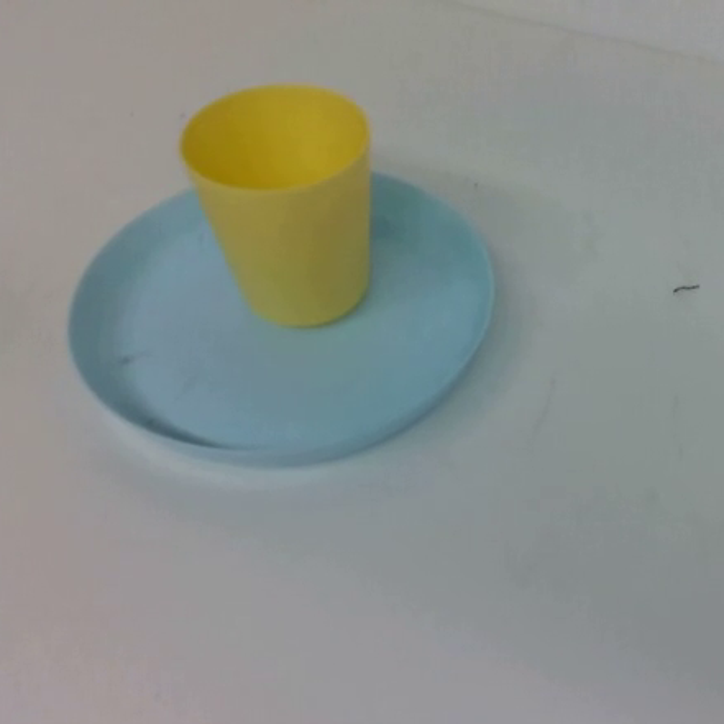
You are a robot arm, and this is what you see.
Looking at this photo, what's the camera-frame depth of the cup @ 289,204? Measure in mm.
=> Around 388 millimetres.
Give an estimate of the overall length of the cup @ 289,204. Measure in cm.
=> I make the cup @ 289,204 about 10.1 centimetres.
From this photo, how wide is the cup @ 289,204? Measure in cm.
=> Just about 6.9 centimetres.
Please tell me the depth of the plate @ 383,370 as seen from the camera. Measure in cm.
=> I'd say 44.0 centimetres.
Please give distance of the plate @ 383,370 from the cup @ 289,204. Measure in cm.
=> I'd say 8.7 centimetres.
